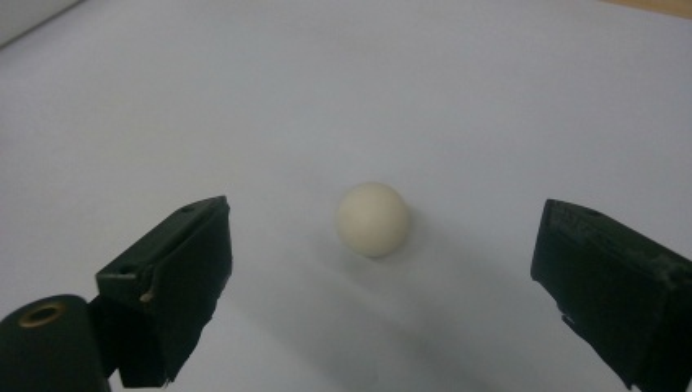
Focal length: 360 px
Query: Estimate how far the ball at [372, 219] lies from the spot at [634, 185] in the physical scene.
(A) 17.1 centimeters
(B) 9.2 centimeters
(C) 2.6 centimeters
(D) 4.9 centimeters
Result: A
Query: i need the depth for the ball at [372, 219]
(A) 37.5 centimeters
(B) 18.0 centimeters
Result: B
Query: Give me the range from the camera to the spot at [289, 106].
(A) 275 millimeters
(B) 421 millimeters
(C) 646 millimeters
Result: A
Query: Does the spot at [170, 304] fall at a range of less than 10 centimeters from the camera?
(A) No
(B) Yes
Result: B
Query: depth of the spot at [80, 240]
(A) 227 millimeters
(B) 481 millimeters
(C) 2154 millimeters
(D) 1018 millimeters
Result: A
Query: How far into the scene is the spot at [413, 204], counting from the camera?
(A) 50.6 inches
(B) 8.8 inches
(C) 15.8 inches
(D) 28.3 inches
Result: B
